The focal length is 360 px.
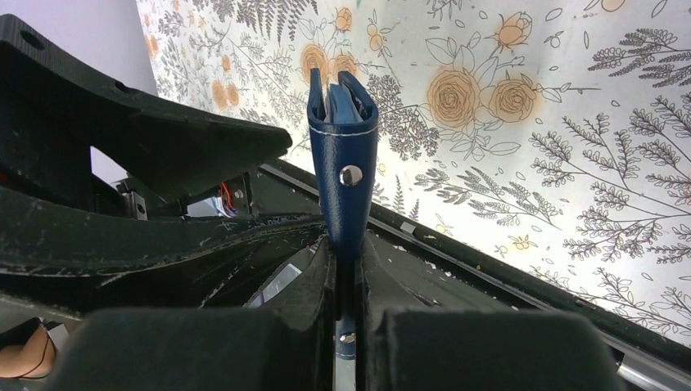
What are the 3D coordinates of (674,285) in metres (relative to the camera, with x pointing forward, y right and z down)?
(0.186, 0.177, 0.048)

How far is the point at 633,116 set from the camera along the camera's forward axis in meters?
0.176

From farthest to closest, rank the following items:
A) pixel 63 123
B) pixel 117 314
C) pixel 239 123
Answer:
pixel 239 123 > pixel 63 123 > pixel 117 314

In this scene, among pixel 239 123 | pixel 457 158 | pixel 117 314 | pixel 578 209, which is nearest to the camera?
pixel 117 314

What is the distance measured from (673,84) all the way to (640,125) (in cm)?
2.1

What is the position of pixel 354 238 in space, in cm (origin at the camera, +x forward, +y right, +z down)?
(11.6, 0.3, 1.4)

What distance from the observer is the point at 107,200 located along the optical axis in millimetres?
162

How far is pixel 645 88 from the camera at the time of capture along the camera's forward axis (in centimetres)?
16.9

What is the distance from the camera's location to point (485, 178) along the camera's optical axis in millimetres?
247

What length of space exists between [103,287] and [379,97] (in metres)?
0.235

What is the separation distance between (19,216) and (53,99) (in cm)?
7.1

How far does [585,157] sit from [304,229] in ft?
0.537

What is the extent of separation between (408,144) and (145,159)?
0.189m

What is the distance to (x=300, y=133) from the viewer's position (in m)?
0.384

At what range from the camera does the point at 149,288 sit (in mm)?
126

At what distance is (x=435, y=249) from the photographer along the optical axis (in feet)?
1.003

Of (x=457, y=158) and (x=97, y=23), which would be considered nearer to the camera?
(x=457, y=158)

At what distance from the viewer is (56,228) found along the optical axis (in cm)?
8.9

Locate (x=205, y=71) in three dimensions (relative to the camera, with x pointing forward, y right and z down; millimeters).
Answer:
(498, -196, -174)

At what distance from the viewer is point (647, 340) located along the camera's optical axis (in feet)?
0.682

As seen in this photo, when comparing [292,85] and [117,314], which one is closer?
[117,314]

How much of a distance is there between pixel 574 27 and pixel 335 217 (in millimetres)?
169
